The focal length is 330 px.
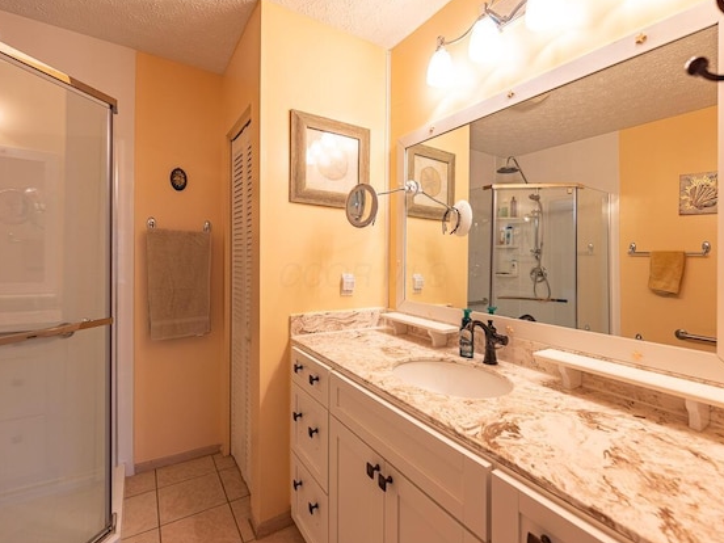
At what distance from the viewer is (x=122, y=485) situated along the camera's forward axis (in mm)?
1725

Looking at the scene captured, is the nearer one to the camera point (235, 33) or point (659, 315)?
point (659, 315)

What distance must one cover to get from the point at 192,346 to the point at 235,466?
766mm

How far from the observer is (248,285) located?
171 cm

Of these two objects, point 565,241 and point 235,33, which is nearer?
point 565,241

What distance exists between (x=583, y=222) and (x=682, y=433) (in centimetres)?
60

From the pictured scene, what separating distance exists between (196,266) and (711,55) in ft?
7.37

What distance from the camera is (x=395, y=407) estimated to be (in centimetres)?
86

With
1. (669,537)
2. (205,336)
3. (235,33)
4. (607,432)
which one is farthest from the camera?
(205,336)

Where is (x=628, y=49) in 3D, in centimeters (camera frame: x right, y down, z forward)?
(73, -61, 90)

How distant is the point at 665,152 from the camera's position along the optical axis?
0.85 m

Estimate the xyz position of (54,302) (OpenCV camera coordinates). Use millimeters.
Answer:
(-1333, 135, 1423)

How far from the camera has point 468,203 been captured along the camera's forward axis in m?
1.39

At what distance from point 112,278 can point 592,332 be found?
1.89 meters

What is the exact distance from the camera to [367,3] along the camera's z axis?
57.7 inches

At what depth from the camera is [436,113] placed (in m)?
1.53

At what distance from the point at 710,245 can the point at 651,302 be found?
0.18 m

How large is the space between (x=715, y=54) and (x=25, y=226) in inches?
91.8

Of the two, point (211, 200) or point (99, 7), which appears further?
point (211, 200)

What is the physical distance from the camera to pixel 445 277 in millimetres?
1511

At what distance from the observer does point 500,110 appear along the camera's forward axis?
4.05 ft

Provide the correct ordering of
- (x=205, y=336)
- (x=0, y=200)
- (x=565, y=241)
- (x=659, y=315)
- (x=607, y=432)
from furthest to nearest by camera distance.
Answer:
1. (x=205, y=336)
2. (x=0, y=200)
3. (x=565, y=241)
4. (x=659, y=315)
5. (x=607, y=432)

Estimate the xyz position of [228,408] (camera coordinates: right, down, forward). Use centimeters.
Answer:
(-84, 86, 206)
